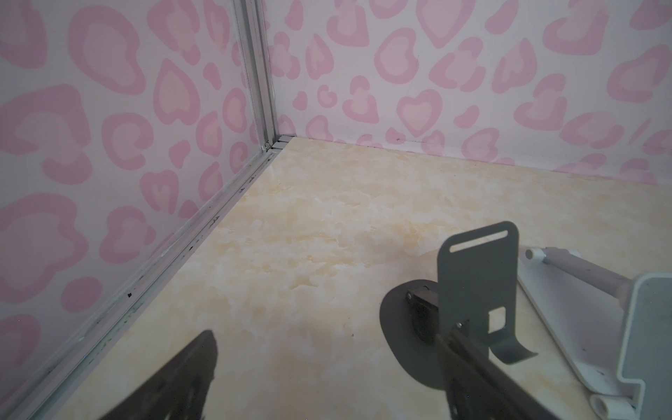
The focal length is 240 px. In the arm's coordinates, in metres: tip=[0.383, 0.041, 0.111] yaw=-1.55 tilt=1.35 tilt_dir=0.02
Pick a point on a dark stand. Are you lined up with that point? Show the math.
Dark stand: at (476, 277)
Spot straight below the gripper: (325, 416)
Offset right in the picture ≈ 0.091 m
Offset up in the picture ≈ 0.043 m
Picture right, in the arm's axes = (cos(yaw), sin(yaw)) = (cos(-1.55), sin(-1.55)) = (0.021, -1.000)
Picture up, in the arm's axes = (-sin(yaw), cos(yaw)) = (1.000, 0.021)
Move = offset right · picture right + offset up · picture up = 0.091 · (0.021, -1.000) + 0.043 · (1.000, 0.021) = (0.045, -0.090) m
Goal = tip + move = (0.383, 0.041) + (0.045, -0.090) = (0.428, -0.049) m
Length of the move = √(0.045² + (-0.090)²) = 0.101 m
Lined up (within 0.02 m)? 0.101 ≥ 0.02, so no
